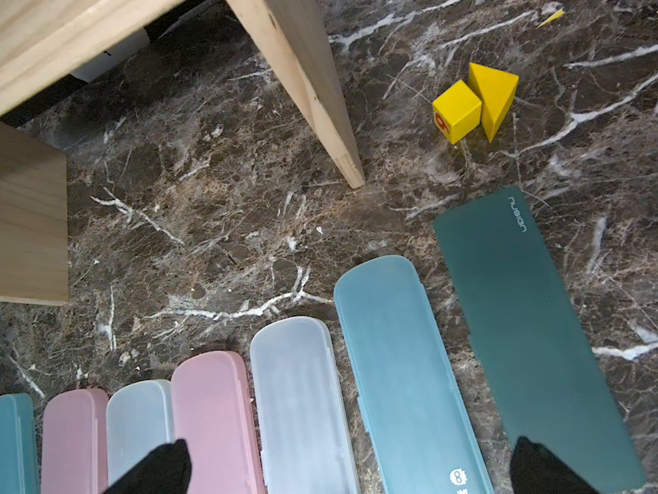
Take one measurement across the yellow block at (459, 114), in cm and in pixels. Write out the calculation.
Actual span ≈ 3.8 cm
Endpoints: (442, 93), (472, 129)
Span in the image = √((472 - 442)² + (129 - 93)²) = 47 px
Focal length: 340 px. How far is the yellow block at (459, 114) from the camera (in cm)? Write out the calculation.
Distance from the camera = focal length × actual span / span in the image = 340 × 3.8 / 47 = 27.5 cm
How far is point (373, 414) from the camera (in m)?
0.271
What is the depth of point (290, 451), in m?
0.286
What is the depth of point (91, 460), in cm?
34.2
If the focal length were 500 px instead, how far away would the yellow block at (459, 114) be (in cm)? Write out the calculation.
Distance from the camera = focal length × actual span / span in the image = 500 × 3.8 / 47 = 40.4 cm
